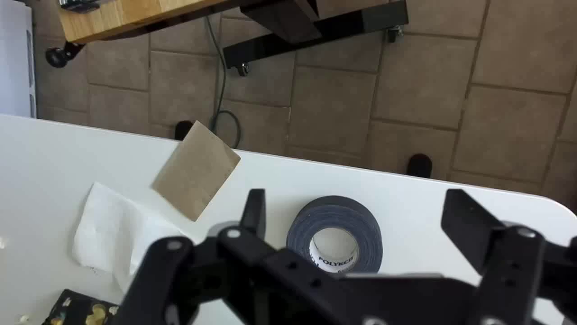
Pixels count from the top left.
The tape roll at pixel [367, 239] lies at roughly 50.4 cm from the camera.
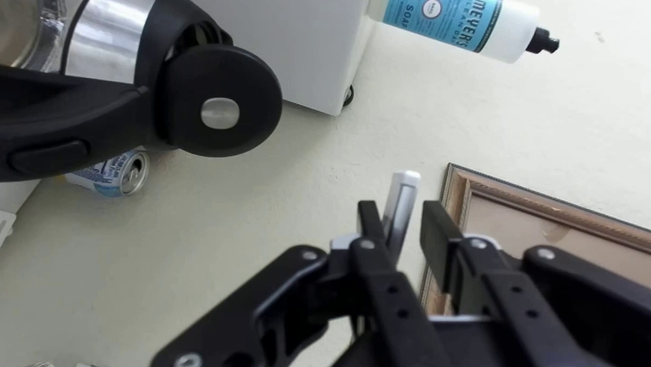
Point [348, 199] lies at roughly 53.2 cm from the camera.
